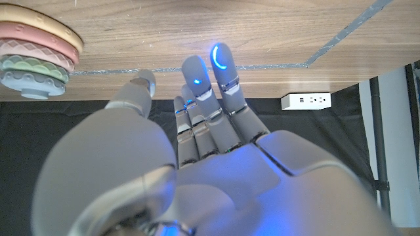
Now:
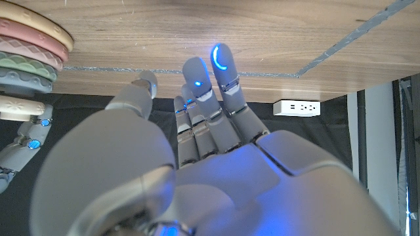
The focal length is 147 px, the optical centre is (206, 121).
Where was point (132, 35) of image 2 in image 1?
[139, 33]
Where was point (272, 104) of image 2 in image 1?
[279, 99]
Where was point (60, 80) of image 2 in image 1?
[70, 87]
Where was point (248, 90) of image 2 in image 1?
[254, 85]
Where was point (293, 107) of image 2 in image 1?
[302, 100]
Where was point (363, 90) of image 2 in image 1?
[376, 77]
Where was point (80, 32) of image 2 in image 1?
[89, 33]
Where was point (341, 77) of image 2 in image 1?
[353, 63]
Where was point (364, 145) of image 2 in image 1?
[381, 135]
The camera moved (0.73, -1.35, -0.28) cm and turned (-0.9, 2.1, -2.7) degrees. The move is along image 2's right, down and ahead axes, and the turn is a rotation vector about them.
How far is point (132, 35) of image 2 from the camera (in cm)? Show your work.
Match in image 1: (139, 33)
Lens distortion: small, but non-square pixels can throw off triangulation
Depth by eye ~ 22.1 cm
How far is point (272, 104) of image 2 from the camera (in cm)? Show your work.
Match in image 1: (279, 99)
Lens distortion: small
With the camera's turn undone = (279, 99) rotated by (0.9, -2.1, 2.7) degrees = (274, 100)
Parallax in y = 100 - 104 = -4 px, too small to triangulate
Depth by eye ~ 59.2 cm
